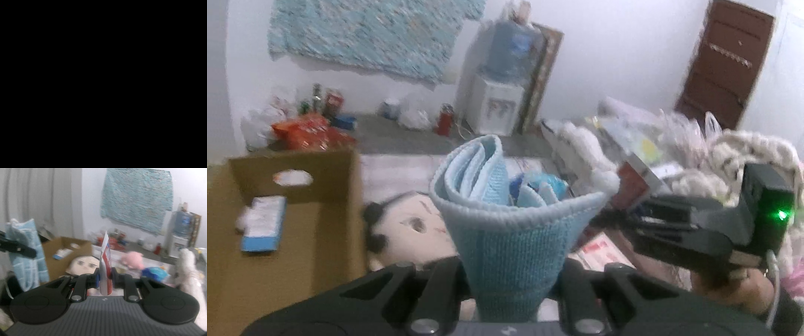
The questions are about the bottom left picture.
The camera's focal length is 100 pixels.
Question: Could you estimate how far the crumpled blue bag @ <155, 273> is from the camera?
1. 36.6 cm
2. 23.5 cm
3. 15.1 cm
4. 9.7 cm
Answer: 1. 36.6 cm

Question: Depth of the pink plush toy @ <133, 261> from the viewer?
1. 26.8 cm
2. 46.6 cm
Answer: 2. 46.6 cm

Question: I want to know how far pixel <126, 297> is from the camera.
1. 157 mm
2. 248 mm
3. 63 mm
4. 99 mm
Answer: 3. 63 mm

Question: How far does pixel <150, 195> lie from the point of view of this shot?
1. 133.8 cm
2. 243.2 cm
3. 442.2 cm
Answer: 1. 133.8 cm

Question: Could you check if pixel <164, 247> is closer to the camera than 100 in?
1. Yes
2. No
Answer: 1. Yes

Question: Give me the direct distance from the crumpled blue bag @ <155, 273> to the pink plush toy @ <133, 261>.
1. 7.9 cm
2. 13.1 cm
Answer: 2. 13.1 cm

